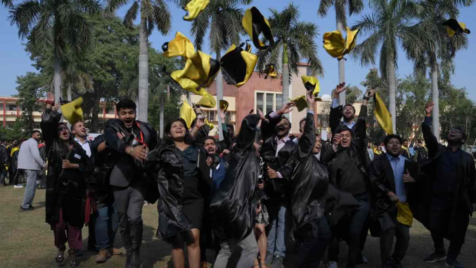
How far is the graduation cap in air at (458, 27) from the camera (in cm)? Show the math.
Edge pixels: (446, 29), (469, 29)
Real span ~ 33.5 cm
Span in pixels = 469 - 446 = 23 px
Focal length ~ 440 px
Distance = focal length * real span / span in pixels = 440 * 33.5 / 23 = 640.9 cm
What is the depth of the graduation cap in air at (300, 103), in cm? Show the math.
Edge pixels: (290, 101), (305, 95)
Real span ~ 19.6 cm
Span in pixels = sqrt((305 - 290)**2 + (101 - 95)**2) = 16 px
Distance = focal length * real span / span in pixels = 440 * 19.6 / 16 = 539.0 cm
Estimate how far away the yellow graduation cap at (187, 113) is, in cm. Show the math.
Edge pixels: (180, 105), (193, 122)
Real span ~ 28.6 cm
Span in pixels = sqrt((193 - 180)**2 + (122 - 105)**2) = 21 px
Distance = focal length * real span / span in pixels = 440 * 28.6 / 21 = 599.2 cm
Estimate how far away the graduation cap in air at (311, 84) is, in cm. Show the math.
Edge pixels: (307, 75), (315, 96)
Real span ~ 27.7 cm
Span in pixels = sqrt((315 - 307)**2 + (96 - 75)**2) = 22 px
Distance = focal length * real span / span in pixels = 440 * 27.7 / 22 = 554.0 cm
